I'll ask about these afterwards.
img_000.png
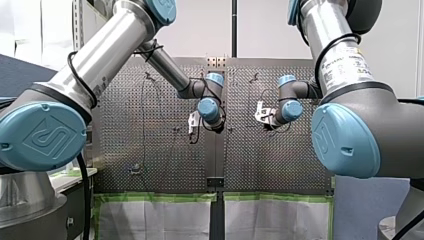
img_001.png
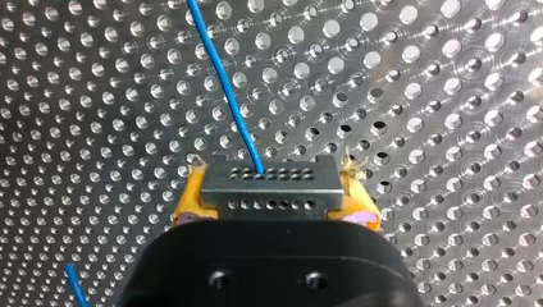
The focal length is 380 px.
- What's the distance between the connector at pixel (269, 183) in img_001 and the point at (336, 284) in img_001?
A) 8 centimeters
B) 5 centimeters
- B
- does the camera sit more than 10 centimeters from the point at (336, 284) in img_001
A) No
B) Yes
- A
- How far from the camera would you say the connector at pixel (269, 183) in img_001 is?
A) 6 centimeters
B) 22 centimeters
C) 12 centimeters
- C
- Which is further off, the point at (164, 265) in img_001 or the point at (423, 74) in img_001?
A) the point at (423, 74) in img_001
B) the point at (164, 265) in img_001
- A
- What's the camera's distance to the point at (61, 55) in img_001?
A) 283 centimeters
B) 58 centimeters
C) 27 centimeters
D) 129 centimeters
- C
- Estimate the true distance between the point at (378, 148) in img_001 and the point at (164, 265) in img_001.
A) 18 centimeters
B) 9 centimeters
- A
